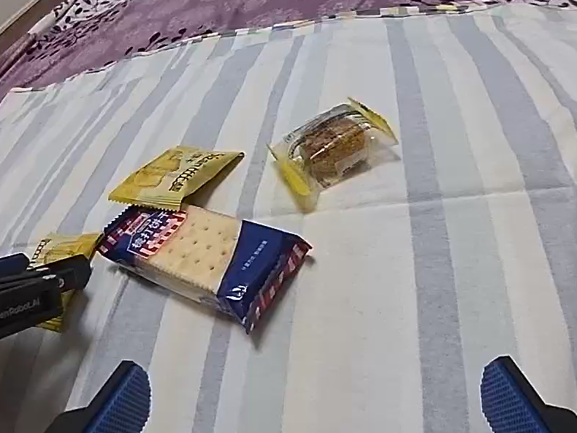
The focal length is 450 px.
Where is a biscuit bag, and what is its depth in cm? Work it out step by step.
Pixel: (339, 140)
Opposite edges: (285, 181), (379, 114)
Span in pixels = √((379 - 285)² + (181 - 114)²) = 115 px
Real span ≈ 6.6 cm
Depth = focal length · real span / span in pixels = 450 · 6.6 / 115 = 25.8 cm
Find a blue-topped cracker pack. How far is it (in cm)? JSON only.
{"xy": [226, 262], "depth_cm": 20.8}
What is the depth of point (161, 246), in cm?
22.5
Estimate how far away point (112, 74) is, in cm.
62.9
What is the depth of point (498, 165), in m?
0.233
